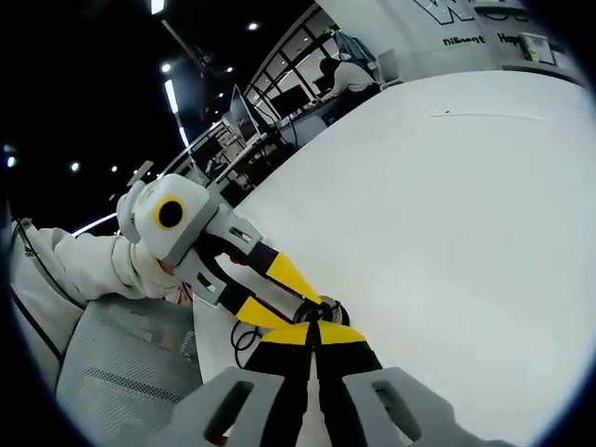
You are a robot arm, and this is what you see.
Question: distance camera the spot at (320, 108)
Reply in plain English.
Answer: The distance between the lens and the spot at (320, 108) is 72.2 inches.

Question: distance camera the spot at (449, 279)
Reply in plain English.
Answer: The distance between the lens and the spot at (449, 279) is 4.0 inches.

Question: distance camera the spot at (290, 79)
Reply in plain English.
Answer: The distance between the lens and the spot at (290, 79) is 143.2 inches.

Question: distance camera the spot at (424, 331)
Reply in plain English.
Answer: The distance between the lens and the spot at (424, 331) is 3.6 inches.

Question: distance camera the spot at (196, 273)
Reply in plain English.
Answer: The distance between the lens and the spot at (196, 273) is 6.0 inches.

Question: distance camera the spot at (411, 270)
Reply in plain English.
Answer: The distance between the lens and the spot at (411, 270) is 5.1 inches.

